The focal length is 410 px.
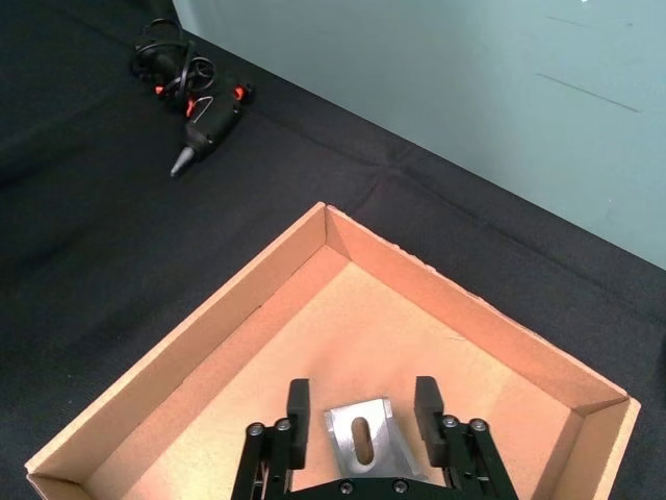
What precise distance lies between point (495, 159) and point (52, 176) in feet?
1.888

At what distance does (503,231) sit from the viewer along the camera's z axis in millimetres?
309

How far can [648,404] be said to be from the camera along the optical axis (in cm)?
23.8

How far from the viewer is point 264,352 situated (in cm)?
25.0

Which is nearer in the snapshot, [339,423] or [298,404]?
[298,404]

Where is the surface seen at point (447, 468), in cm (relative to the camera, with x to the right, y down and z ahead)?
(3.7, 6.9, 13.0)

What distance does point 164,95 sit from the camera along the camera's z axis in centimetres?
35.5

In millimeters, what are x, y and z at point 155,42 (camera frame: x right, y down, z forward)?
(-156, -184, 359)

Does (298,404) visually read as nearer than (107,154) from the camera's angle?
Yes

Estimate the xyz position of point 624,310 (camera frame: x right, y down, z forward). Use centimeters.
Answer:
(19.7, 4.1, 27.3)

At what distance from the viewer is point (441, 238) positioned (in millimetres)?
305

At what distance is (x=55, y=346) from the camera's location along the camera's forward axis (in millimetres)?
251

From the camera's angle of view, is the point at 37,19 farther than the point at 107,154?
Yes

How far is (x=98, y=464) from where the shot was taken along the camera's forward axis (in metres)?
0.209

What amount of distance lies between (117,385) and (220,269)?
10.7 cm

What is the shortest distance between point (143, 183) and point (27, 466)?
21.4 centimetres

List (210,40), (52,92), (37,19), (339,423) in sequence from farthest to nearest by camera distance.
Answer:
(210,40) → (37,19) → (52,92) → (339,423)

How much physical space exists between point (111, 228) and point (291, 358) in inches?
6.74

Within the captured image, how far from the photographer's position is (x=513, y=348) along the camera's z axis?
237 mm

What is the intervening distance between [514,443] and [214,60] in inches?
16.79

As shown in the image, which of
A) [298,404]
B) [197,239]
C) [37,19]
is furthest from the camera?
[37,19]

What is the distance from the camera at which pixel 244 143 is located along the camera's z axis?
35.9cm

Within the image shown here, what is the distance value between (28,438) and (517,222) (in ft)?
1.128
